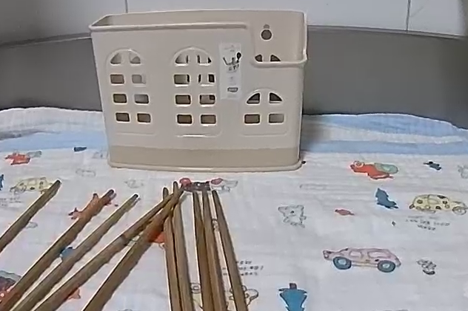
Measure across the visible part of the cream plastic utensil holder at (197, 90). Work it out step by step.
Real size ~ 18.6 cm
Opposite edges: (100, 90), (302, 90)
Apparent size = 302 - 100 = 202 px
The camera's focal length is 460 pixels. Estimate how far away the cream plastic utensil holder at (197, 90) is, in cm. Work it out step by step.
Depth = focal length * real size / apparent size = 460 * 18.6 / 202 = 42.4 cm
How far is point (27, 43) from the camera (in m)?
0.48
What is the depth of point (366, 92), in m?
0.52
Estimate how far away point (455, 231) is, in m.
0.34
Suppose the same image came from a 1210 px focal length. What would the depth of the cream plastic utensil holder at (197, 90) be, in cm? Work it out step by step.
Depth = focal length * real size / apparent size = 1210 * 18.6 / 202 = 111.4 cm
